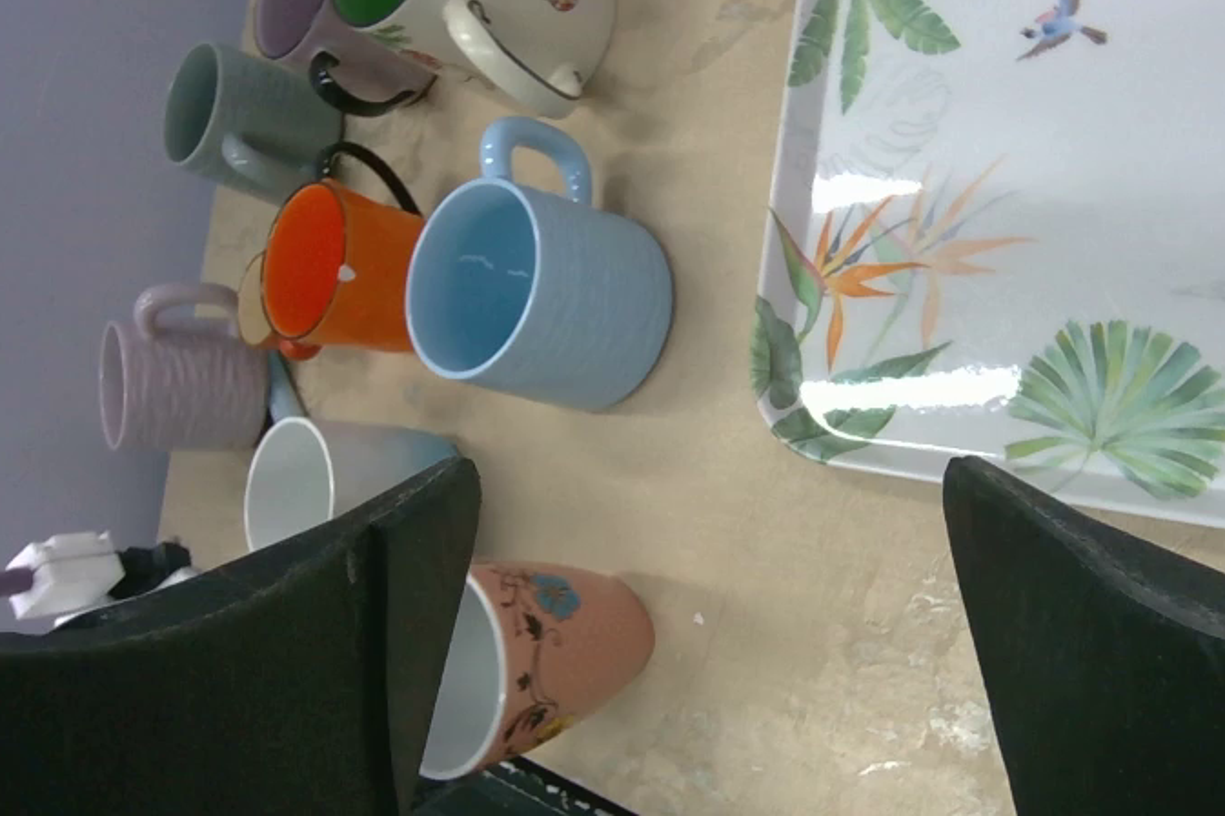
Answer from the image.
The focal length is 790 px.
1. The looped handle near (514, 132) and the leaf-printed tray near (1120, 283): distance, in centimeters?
26.7 cm.
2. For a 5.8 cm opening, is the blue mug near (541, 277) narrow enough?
No.
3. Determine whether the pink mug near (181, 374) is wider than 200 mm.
No.
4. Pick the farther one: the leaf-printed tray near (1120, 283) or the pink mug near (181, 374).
The pink mug.
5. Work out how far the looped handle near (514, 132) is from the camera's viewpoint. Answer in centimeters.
36.9 cm.
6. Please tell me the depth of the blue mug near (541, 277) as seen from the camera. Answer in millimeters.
322 mm.
